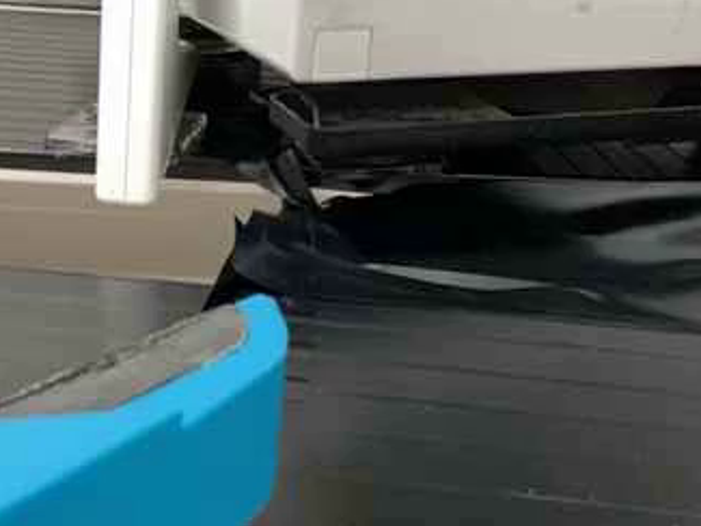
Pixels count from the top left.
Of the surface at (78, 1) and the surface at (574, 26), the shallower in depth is the surface at (574, 26).
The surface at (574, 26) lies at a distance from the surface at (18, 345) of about 191 mm.
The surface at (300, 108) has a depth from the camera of 310 mm.
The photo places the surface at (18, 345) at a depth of 233 mm.
